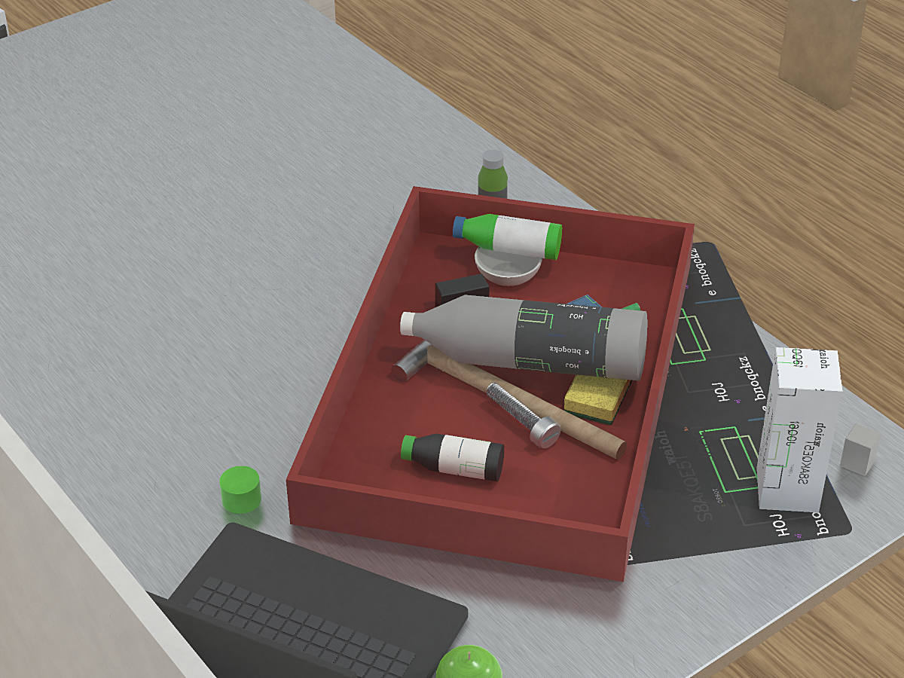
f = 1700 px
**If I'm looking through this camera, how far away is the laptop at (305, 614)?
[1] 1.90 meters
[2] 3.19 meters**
1

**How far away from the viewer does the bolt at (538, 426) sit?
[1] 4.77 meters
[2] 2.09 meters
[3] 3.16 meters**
2

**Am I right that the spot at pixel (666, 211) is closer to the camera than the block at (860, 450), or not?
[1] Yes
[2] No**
2

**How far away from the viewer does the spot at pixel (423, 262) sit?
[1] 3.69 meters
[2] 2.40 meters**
2

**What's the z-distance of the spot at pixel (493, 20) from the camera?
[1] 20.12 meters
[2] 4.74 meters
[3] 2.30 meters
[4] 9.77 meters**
2

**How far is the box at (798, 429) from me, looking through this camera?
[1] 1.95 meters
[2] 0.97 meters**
1

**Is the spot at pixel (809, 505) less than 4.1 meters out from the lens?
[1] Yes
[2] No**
1

